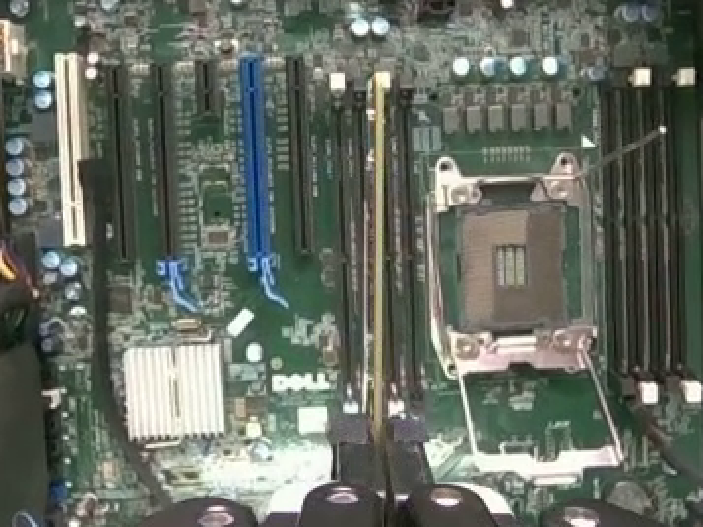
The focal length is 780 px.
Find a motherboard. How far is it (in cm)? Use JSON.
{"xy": [428, 197], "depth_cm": 35.8}
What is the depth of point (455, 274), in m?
0.361
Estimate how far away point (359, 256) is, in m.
0.359
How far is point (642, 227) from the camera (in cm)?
36.0
